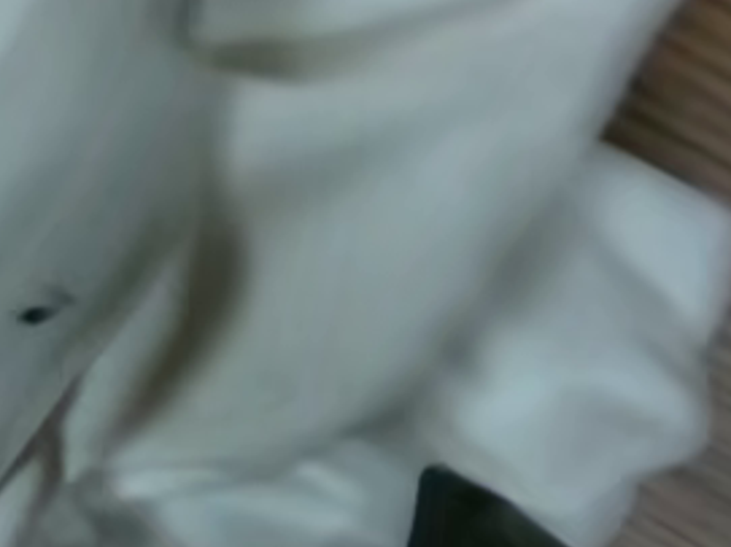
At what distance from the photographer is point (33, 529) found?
0.386ft

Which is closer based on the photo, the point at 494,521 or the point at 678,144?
the point at 494,521

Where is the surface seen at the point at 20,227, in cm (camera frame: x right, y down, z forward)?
(-4.3, -0.6, 10.5)

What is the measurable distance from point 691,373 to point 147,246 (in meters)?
0.067

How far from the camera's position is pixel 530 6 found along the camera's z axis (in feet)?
0.331

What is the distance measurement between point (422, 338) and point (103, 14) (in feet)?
0.180

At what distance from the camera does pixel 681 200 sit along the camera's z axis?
0.109 metres

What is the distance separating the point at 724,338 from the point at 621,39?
0.038 meters

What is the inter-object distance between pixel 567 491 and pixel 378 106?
0.055 metres

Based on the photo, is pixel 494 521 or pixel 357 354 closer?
pixel 494 521

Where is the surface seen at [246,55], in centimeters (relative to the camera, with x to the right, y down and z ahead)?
(-1.4, -2.6, 10.1)

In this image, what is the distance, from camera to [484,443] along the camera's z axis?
4.64 inches

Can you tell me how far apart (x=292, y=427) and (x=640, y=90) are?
0.058 metres

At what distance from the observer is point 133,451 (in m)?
0.114

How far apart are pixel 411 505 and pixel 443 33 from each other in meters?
0.061

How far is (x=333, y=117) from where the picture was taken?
0.104m

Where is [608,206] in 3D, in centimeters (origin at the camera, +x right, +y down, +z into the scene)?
(2.7, -0.8, 10.9)

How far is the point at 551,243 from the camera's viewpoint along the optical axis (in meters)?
0.110

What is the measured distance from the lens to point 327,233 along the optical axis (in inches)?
4.23

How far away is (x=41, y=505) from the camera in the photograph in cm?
11.6

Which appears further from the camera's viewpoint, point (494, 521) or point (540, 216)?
point (540, 216)
